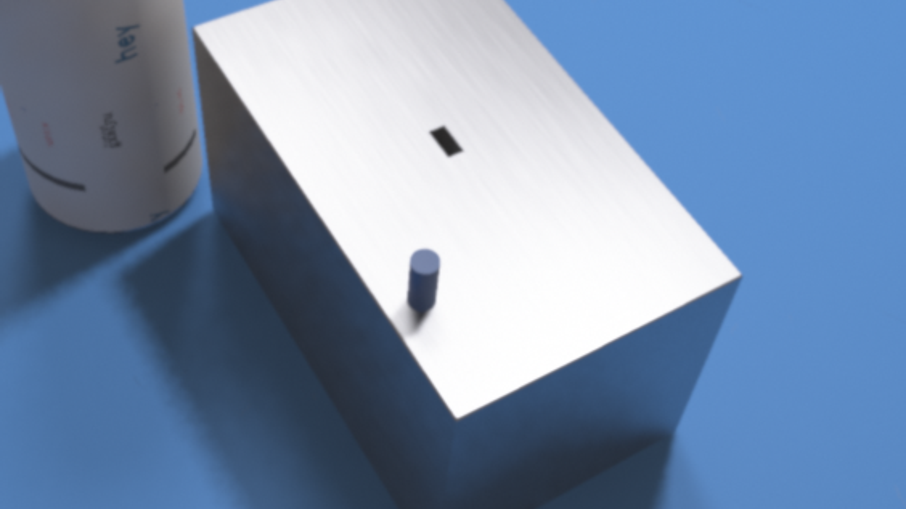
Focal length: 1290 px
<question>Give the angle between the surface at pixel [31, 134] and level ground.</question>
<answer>89°</answer>
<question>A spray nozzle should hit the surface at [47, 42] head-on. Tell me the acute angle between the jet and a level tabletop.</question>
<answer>0°</answer>
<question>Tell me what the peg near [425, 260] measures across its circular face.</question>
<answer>7 mm</answer>
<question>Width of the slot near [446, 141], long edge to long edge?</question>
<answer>5 mm</answer>
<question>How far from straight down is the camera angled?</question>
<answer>37°</answer>
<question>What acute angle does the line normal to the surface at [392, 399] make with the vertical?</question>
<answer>90°</answer>
